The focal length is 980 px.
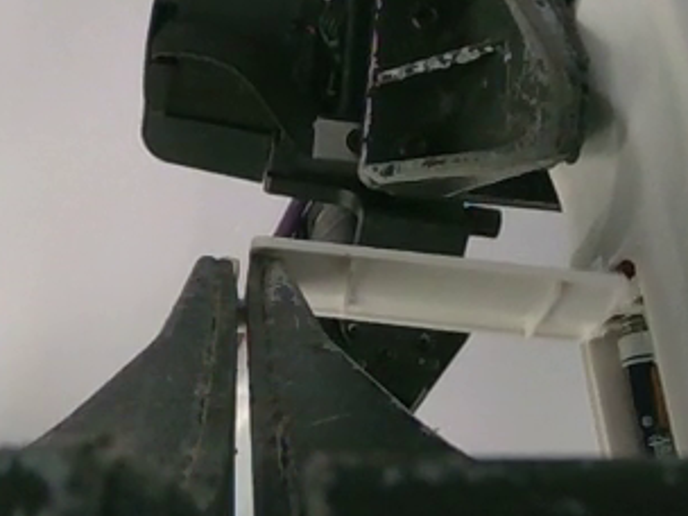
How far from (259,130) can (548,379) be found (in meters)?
0.506

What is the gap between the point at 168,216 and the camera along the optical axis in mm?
696

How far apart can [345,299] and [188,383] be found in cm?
6.1

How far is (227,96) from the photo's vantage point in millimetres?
308

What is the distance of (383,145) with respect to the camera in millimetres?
218

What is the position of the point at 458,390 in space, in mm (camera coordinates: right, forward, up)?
(85, 770, -99)

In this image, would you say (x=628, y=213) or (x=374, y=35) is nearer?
(x=628, y=213)

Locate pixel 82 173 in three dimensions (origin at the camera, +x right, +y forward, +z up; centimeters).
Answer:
(-18.8, 68.1, 6.1)

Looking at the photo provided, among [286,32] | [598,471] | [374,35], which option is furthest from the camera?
[286,32]

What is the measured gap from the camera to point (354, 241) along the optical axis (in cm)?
32.8

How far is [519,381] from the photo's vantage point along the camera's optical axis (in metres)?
0.769

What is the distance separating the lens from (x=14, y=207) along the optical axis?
68.9 centimetres

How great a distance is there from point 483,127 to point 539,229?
53.8 centimetres

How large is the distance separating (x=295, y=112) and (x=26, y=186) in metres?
0.430

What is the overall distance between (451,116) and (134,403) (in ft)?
0.431

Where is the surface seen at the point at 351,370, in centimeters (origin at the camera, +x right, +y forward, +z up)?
(0.0, 10.0, -1.1)

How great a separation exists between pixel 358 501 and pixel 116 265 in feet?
2.282

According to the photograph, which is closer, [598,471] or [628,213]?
[598,471]

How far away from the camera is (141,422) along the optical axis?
0.278 feet

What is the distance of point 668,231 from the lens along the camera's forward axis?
0.473ft

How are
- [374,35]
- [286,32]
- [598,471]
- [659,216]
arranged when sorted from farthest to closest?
[286,32], [374,35], [659,216], [598,471]

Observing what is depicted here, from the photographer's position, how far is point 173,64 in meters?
0.301
